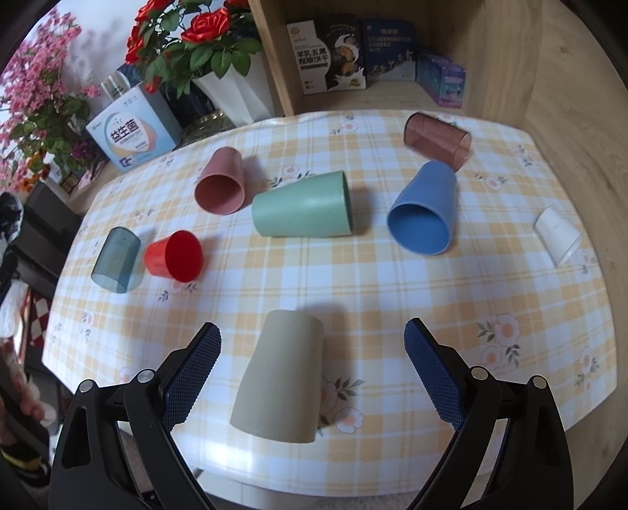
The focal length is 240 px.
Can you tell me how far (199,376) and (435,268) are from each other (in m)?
0.24

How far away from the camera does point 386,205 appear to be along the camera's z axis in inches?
11.57

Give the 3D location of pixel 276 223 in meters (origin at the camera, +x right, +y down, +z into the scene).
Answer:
(-0.036, -0.041, 0.260)

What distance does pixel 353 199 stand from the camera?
0.31m

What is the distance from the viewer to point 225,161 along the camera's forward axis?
308 millimetres

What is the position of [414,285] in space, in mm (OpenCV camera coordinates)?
(110, 26, 238)

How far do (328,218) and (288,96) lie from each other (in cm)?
30.8

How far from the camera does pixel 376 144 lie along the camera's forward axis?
35.8 centimetres

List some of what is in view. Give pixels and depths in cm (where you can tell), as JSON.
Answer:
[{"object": "blue cup", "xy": [424, 210]}, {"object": "brown clear cup", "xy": [438, 140]}, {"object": "checked tablecloth", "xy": [353, 283], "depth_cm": 25.2}, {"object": "white cup", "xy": [557, 236]}, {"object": "green cup", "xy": [302, 205], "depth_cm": 24.0}, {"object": "pink cup", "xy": [222, 181]}]

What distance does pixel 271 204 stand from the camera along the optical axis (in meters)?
0.25

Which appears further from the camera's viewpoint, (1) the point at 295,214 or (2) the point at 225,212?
(2) the point at 225,212

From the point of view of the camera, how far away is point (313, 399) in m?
0.17

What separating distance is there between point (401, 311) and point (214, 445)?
24.6cm

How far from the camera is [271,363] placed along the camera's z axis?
0.549 ft

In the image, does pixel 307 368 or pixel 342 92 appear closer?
pixel 307 368

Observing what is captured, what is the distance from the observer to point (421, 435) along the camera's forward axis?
164 millimetres

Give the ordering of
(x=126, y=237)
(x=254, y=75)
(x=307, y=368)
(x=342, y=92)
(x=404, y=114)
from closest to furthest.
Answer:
(x=307, y=368), (x=126, y=237), (x=254, y=75), (x=404, y=114), (x=342, y=92)

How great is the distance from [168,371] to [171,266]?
0.22 metres
